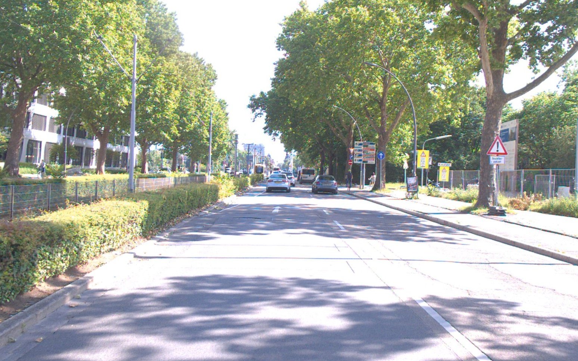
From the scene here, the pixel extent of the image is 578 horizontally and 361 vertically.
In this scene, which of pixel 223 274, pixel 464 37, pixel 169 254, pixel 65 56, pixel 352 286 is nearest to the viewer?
pixel 352 286

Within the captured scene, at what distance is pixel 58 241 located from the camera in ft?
25.5

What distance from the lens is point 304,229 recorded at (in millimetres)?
15352

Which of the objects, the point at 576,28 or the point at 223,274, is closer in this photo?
the point at 223,274

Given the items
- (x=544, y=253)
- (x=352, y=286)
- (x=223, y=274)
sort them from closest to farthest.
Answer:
(x=352, y=286) < (x=223, y=274) < (x=544, y=253)

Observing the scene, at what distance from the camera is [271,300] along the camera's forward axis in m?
6.99

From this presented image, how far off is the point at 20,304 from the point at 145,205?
20.7 feet

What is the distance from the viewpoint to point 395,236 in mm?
14842

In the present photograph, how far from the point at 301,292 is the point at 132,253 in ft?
13.0

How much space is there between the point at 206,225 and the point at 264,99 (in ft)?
202

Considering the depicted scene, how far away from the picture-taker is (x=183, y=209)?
18.2 metres

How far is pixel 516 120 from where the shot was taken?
171ft

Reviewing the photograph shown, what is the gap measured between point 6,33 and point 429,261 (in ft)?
142

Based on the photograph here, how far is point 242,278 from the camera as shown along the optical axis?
8.37 metres

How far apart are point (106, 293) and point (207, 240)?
5.32 meters

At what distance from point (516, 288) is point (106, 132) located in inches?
2891

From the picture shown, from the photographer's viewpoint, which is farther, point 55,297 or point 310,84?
point 310,84

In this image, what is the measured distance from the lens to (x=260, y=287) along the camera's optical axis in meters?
7.77

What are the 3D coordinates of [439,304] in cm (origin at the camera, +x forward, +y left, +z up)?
(703, -175, -138)

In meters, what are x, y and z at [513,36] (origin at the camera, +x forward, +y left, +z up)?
(25.94, -9.69, 5.93)

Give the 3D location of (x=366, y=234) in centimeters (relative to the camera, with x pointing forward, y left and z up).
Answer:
(1491, -191, -126)

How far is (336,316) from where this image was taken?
20.8 feet

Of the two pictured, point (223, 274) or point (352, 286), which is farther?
point (223, 274)
